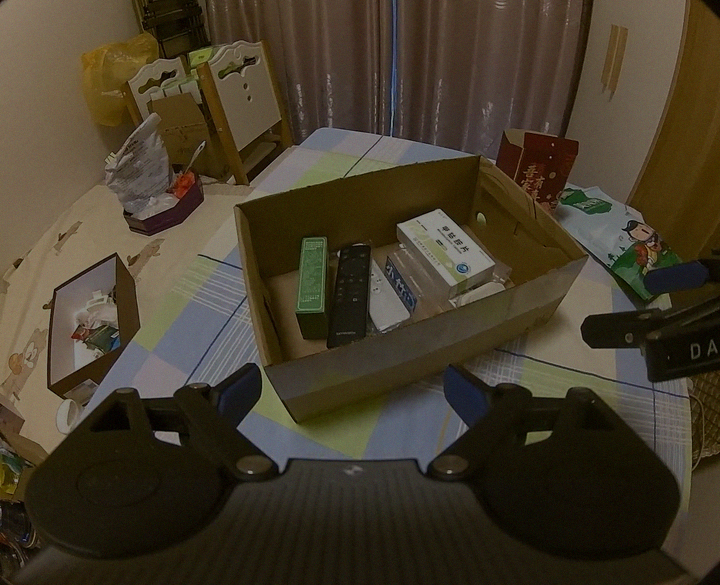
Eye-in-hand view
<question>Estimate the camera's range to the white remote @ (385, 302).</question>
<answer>37.8 cm</answer>
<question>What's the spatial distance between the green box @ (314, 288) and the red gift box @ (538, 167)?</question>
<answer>36.5 cm</answer>
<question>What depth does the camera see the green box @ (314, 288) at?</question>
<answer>36.6 cm</answer>
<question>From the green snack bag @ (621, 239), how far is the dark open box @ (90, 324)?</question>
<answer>122.1 cm</answer>
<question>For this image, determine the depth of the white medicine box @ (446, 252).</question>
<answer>39.9 cm</answer>
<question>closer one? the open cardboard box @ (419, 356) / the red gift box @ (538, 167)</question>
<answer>the open cardboard box</answer>
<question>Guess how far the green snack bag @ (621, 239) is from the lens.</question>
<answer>41.6 cm</answer>
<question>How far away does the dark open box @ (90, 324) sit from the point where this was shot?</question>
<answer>71.5 cm</answer>
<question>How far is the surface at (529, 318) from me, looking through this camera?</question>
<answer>33.9 cm</answer>
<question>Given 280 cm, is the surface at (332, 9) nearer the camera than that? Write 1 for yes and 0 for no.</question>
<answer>1</answer>
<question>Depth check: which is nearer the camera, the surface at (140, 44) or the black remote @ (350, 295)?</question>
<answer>the black remote @ (350, 295)</answer>
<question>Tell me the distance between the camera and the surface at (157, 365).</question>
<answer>36.4 cm</answer>
